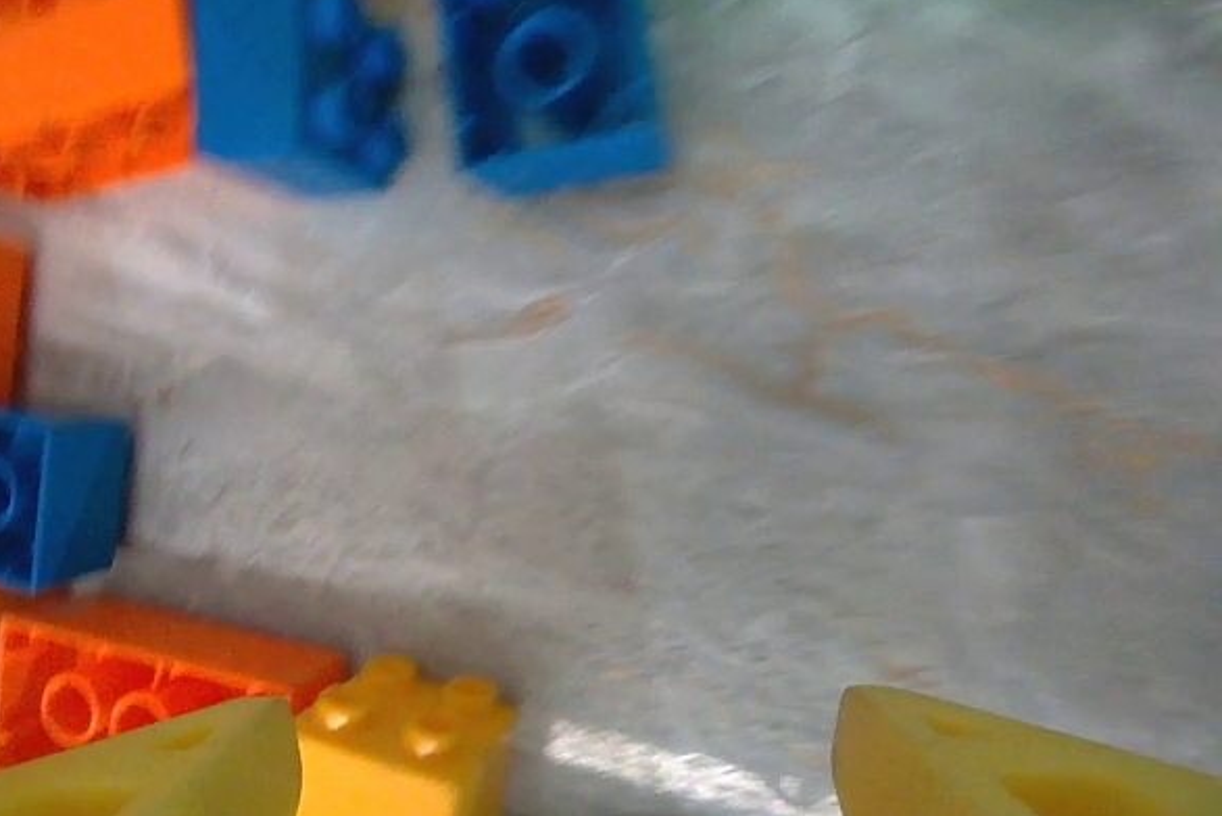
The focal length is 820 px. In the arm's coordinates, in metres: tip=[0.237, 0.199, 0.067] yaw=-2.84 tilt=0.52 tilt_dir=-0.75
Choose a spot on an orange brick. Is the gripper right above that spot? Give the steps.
Orange brick: at (69, 99)
Where the gripper would land: (648, 621)
Error right in the picture: about -0.089 m
Error up in the picture: about 0.092 m
Picture right, in the arm's axes = (cos(yaw), sin(yaw)) = (cos(-2.84), sin(-2.84)) = (-0.955, -0.297)
Picture up, in the arm's axes = (-sin(yaw), cos(yaw)) = (0.297, -0.955)
Move = error right * picture right + error up * picture up = -0.089 * (-0.955, -0.297) + 0.092 * (0.297, -0.955) = (0.112, -0.061) m
Target = tip + move = (0.237, 0.199) + (0.112, -0.061) = (0.349, 0.138) m
Distance to move = sqrt(0.112^2 + (-0.061)^2) = 0.128 m
Lined up (within 0.02 m)? 0.128 >= 0.02, so no
